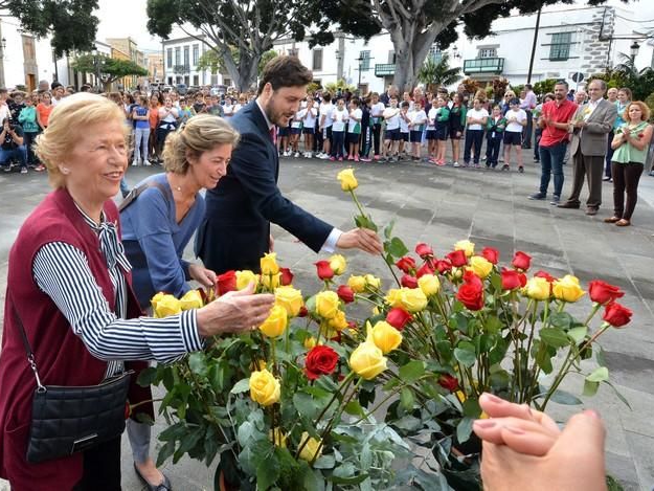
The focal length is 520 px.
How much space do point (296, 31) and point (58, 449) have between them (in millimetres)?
31596

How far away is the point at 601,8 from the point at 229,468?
46769 mm

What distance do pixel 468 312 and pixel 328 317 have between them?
1.37ft

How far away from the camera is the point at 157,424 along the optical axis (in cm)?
273

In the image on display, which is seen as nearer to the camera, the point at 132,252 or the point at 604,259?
the point at 132,252

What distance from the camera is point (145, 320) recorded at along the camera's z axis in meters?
1.27

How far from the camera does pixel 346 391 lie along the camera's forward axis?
118cm

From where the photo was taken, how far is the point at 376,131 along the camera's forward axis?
44.2ft

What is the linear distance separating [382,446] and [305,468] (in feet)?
0.59

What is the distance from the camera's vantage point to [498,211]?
8163 mm

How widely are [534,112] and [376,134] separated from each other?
16.8 feet

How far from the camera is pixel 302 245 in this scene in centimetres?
599

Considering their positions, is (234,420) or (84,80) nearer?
(234,420)

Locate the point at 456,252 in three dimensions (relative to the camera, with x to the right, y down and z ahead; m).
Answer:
(0.41, 0.02, 1.65)

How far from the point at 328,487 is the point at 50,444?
80cm

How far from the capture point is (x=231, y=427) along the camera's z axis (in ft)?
4.14

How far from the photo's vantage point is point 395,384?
118 centimetres

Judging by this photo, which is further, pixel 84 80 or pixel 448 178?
pixel 84 80

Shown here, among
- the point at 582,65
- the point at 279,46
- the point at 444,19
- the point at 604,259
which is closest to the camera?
the point at 604,259

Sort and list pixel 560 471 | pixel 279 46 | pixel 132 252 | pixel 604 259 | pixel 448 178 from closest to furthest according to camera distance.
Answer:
pixel 560 471 < pixel 132 252 < pixel 604 259 < pixel 448 178 < pixel 279 46

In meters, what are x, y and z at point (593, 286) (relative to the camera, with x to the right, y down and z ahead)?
(0.70, 0.11, 1.37)

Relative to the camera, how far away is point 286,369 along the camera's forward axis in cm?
122

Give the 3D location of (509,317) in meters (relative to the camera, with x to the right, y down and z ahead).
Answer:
(0.52, 0.21, 1.50)
